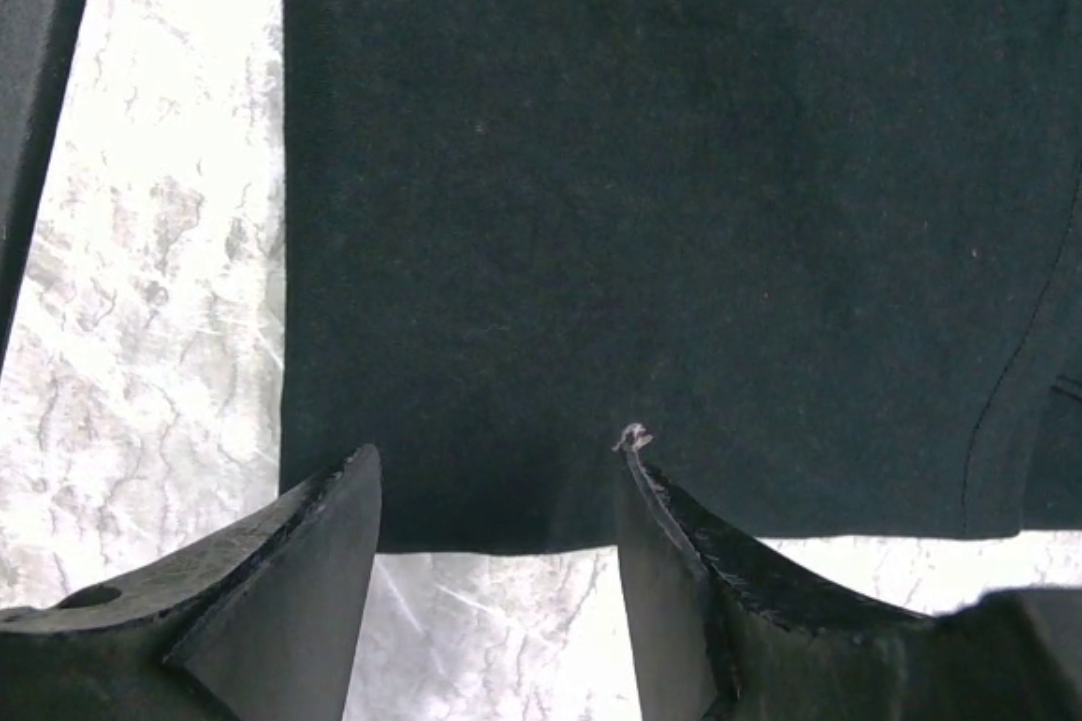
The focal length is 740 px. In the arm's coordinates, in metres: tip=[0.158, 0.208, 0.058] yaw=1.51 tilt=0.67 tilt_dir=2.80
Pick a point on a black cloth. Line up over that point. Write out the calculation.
Black cloth: pixel (749, 191)
Spot straight below the gripper: (465, 408)
Offset right in the image: about 0.075 m
Offset up in the image: about 0.055 m
Image right, in the arm's axes = (cos(yaw), sin(yaw)) = (cos(1.51), sin(1.51)) = (0.061, 0.998)
Image up, in the arm's axes = (-sin(yaw), cos(yaw)) = (-0.998, 0.061)
Move = offset right * image right + offset up * image up = 0.075 * (0.061, 0.998) + 0.055 * (-0.998, 0.061) = (-0.050, 0.078) m
New position = tip + move = (0.158, 0.208) + (-0.050, 0.078) = (0.108, 0.286) m
Distance to move = sqrt((-0.050)^2 + 0.078^2) = 0.093 m
Lined up to begin with (within 0.02 m)? 0.093 >= 0.02, so no
